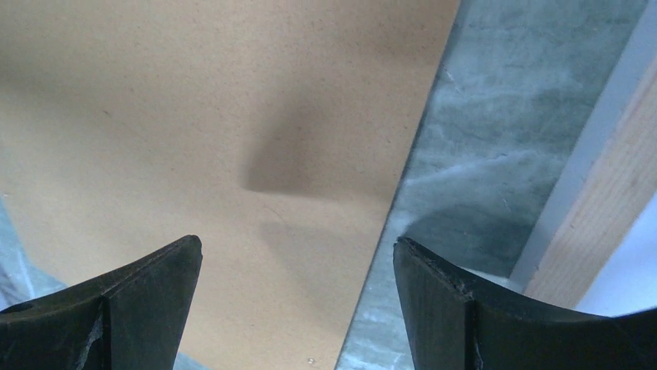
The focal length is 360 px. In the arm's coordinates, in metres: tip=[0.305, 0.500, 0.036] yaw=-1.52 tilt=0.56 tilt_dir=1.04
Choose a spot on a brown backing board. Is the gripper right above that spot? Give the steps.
Brown backing board: at (210, 120)
Going straight down, the gripper lands at: (318, 218)
Gap right in the image ≈ -0.054 m
Gap up in the image ≈ 0.039 m
Image right, in the arm's axes = (cos(yaw), sin(yaw)) = (cos(-1.52), sin(-1.52)) = (0.051, -0.999)
Image up, in the arm's axes = (-sin(yaw), cos(yaw)) = (0.999, 0.051)
Move = gap right × image right + gap up × image up = -0.054 × (0.051, -0.999) + 0.039 × (0.999, 0.051) = (0.036, 0.056) m
New position = tip + move = (0.305, 0.500) + (0.036, 0.056) = (0.341, 0.556) m
Distance to move = √(0.036² + 0.056²) = 0.067 m
Lined up (within 0.02 m)? 0.067 ≥ 0.02, so no
